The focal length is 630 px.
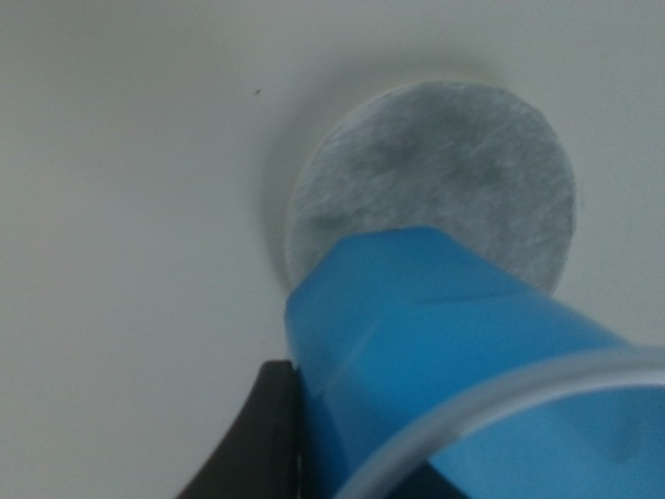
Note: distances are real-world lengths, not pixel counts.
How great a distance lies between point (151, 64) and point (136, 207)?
4.0cm

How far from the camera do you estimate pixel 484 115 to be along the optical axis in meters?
0.187

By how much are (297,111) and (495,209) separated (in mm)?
67

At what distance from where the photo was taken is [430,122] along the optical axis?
18.5 cm

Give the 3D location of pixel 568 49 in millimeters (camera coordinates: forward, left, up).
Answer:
(195, -71, 60)

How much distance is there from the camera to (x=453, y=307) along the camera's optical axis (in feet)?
0.546

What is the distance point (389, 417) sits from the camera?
0.093 meters

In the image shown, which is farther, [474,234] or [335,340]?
[474,234]

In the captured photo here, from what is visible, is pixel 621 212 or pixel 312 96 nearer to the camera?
pixel 312 96

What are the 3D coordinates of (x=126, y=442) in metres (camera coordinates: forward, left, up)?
(0.194, 0.065, -0.061)

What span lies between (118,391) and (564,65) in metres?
0.168

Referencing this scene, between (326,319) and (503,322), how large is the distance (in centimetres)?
5.0

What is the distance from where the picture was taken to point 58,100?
169 millimetres

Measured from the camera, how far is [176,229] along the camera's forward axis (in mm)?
183

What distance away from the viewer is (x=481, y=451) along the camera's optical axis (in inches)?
5.83

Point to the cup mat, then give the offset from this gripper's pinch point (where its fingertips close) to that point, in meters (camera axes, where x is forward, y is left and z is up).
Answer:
(437, 173), offset (0.069, -0.035, 0.053)

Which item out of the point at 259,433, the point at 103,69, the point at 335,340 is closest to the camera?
the point at 259,433

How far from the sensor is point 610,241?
0.213 meters
